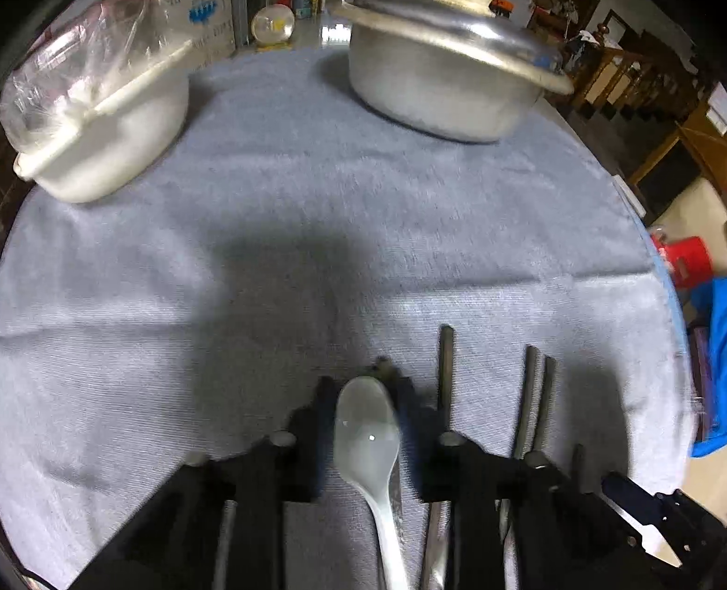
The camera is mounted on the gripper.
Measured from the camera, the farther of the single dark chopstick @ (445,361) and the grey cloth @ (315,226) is the grey cloth.
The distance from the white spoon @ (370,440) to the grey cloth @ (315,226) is 4.6 inches.
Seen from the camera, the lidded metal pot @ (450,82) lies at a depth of 6.5 inches.
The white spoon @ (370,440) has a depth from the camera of 4.2 inches.
